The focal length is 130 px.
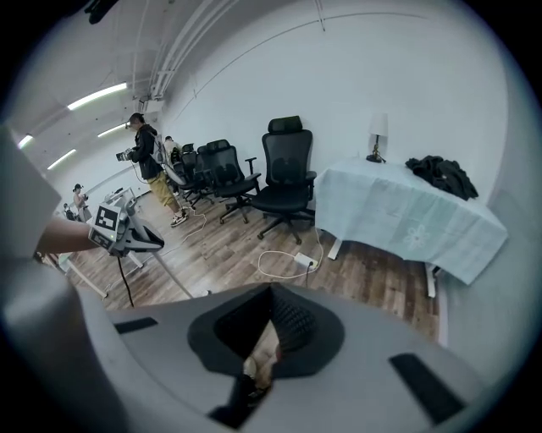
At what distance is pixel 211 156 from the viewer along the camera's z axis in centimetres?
164.8

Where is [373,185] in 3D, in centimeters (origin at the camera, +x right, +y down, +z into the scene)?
(51.3, -16.8, 52.5)

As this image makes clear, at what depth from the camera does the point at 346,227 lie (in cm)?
72.8

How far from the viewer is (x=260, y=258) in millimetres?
1160

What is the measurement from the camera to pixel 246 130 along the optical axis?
57.54 inches

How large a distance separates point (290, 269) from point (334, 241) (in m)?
0.548

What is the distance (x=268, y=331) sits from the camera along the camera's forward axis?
0.667 m

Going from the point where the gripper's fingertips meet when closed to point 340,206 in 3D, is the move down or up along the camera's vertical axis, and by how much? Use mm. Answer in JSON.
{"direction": "up", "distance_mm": 127}

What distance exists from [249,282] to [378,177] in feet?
3.658

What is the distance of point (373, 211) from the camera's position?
0.587 metres

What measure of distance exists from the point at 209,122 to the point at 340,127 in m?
2.069

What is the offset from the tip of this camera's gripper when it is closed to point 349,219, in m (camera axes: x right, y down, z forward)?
(0.476, -0.051, 0.589)

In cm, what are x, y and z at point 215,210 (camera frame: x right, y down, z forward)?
(-94.3, -15.3, 205.0)

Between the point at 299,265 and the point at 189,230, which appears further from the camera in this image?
the point at 189,230

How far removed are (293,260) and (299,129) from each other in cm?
124.5

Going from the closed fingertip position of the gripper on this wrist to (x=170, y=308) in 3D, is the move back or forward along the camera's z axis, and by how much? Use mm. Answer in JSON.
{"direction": "back", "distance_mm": 52}

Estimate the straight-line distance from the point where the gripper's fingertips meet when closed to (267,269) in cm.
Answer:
102.2

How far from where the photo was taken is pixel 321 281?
0.896 m

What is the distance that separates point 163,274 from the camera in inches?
41.44

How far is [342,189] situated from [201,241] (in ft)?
5.121

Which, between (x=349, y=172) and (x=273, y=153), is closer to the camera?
(x=349, y=172)

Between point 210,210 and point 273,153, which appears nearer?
point 273,153

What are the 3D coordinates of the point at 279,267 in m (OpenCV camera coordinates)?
(0.074, 0.417, 1.051)

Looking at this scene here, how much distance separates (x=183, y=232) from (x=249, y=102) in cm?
195.1

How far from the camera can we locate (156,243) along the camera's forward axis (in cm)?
27.3

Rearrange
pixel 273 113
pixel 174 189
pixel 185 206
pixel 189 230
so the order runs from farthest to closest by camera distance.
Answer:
1. pixel 174 189
2. pixel 185 206
3. pixel 189 230
4. pixel 273 113

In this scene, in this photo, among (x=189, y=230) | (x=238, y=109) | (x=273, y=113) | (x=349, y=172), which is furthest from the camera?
(x=189, y=230)
